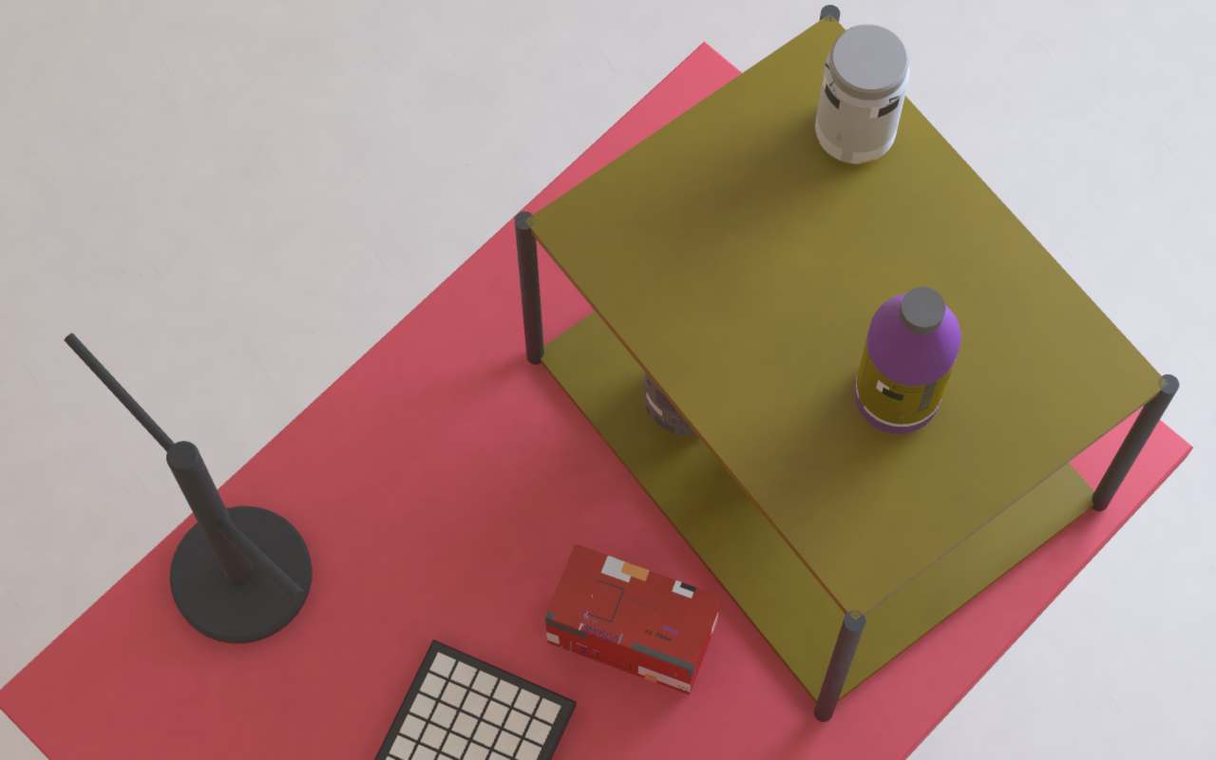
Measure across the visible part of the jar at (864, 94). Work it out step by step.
True span ≈ 6.1 cm
Opposite edges: (822, 84), (902, 103)
Span in the image = √((902 - 822)² + (103 - 84)²) = 82 px
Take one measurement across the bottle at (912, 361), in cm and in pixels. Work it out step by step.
True span ≈ 6.1 cm
Opposite edges: (864, 348), (950, 371)
Span in the image = √((950 - 864)² + (371 - 348)²) = 89 px
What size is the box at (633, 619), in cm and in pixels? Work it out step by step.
True span ≈ 12.9 cm
Opposite edges: (556, 590), (706, 646)
Span in the image = √((706 - 556)² + (646 - 590)²) = 160 px
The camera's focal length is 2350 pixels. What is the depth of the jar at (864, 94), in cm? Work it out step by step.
Distance = focal length · true span / span in the image = 2350 · 6.1 / 82 = 174.8 cm
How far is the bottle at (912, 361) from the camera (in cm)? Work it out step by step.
Distance = focal length · true span / span in the image = 2350 · 6.1 / 89 = 161.1 cm
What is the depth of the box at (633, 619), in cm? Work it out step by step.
Distance = focal length · true span / span in the image = 2350 · 12.9 / 160 = 189.5 cm
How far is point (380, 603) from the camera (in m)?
1.97
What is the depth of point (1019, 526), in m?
1.98
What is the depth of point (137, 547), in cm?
297.6
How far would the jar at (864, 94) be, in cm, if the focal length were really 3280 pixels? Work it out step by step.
Distance = focal length · true span / span in the image = 3280 · 6.1 / 82 = 244.0 cm
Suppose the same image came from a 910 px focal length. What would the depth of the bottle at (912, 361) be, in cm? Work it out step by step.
Distance = focal length · true span / span in the image = 910 · 6.1 / 89 = 62.4 cm
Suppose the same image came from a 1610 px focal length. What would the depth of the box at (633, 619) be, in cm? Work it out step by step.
Distance = focal length · true span / span in the image = 1610 · 12.9 / 160 = 129.8 cm
